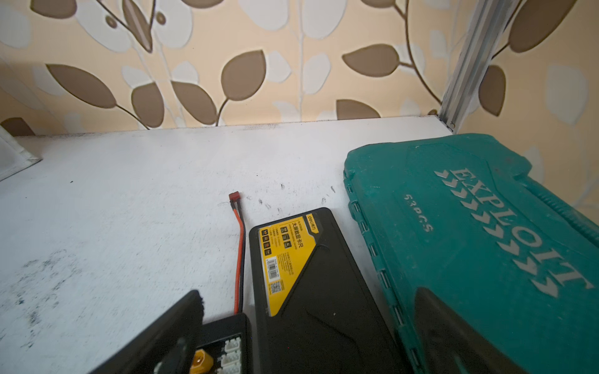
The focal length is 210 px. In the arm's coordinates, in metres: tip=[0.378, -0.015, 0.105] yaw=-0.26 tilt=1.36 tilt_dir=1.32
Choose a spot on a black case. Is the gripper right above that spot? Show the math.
Black case: at (327, 323)
Going straight down, the gripper lands at: (311, 352)
Offset right in the image ≈ 0.012 m
Offset up in the image ≈ 0.016 m
Image right, in the arm's axes = (cos(yaw), sin(yaw)) = (cos(-0.26), sin(-0.26)) = (0.966, -0.257)
Image up, in the arm's axes = (-sin(yaw), cos(yaw)) = (0.257, 0.966)
Move = offset right · image right + offset up · image up = 0.012 · (0.966, -0.257) + 0.016 · (0.257, 0.966) = (0.016, 0.012) m
Goal = tip + move = (0.378, -0.015) + (0.016, 0.012) = (0.394, -0.003) m
Length of the move = √(0.016² + 0.012²) = 0.02000 m
Lined up (within 0.02 m)? 0.02000 ≥ 0.02, so no
